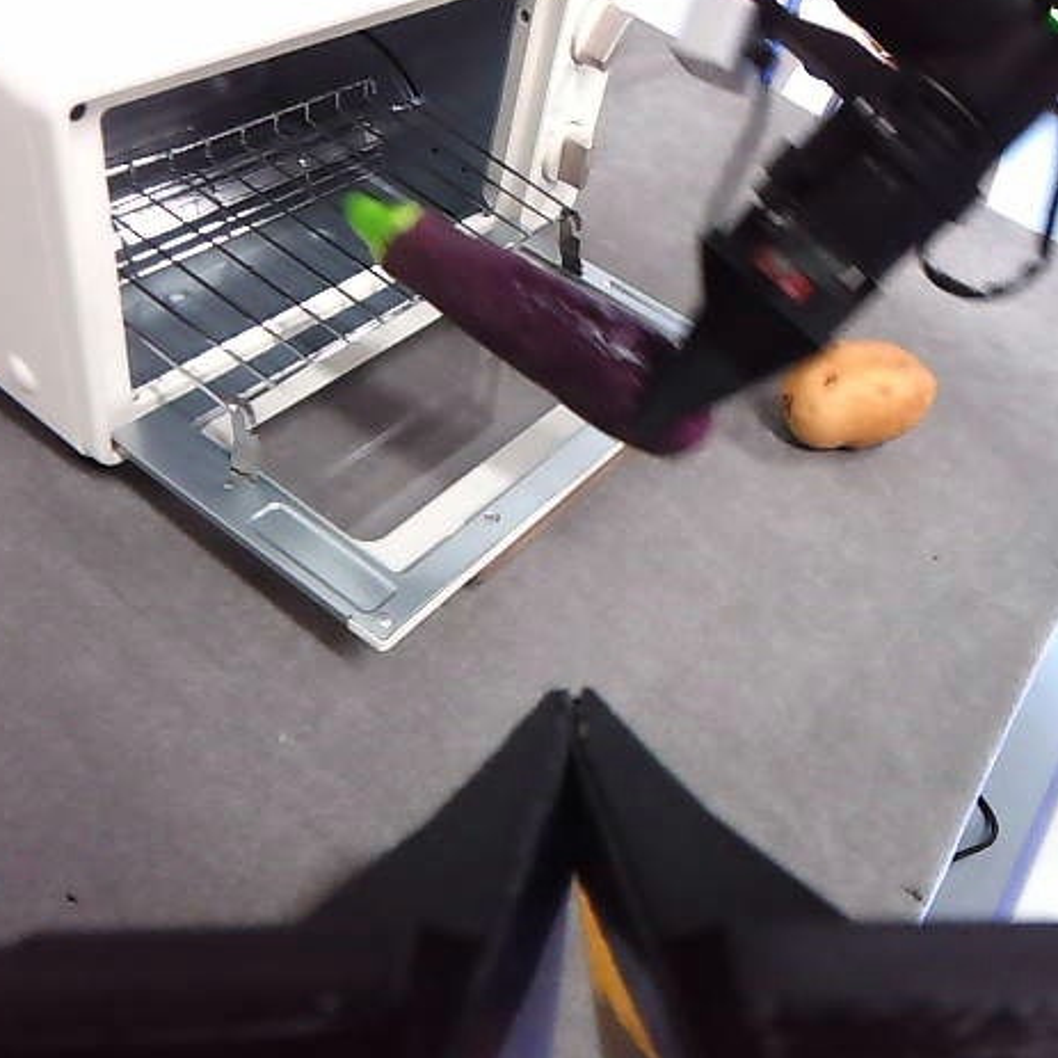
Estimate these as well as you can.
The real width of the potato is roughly 60 mm.
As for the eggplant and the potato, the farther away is the potato.
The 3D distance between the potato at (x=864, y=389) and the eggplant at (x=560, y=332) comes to 262 mm.
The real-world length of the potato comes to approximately 89 mm.
